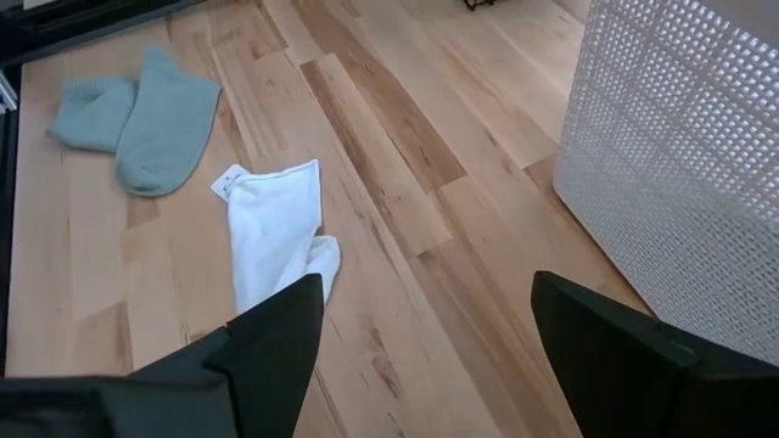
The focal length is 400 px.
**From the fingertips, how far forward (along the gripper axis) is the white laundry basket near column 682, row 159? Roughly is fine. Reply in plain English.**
Estimated 98 mm.

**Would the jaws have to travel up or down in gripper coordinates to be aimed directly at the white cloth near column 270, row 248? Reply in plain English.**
In the tool frame, the vertical direction toward the white cloth near column 270, row 248 is down.

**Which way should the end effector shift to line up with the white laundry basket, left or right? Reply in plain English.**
Should be right.

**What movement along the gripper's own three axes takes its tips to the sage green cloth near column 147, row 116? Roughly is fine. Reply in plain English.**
283 mm to the left, 12 mm up and 342 mm forward to get there.

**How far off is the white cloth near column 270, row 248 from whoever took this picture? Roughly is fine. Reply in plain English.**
It's 334 mm away.

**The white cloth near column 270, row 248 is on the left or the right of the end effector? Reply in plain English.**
The white cloth near column 270, row 248? left.

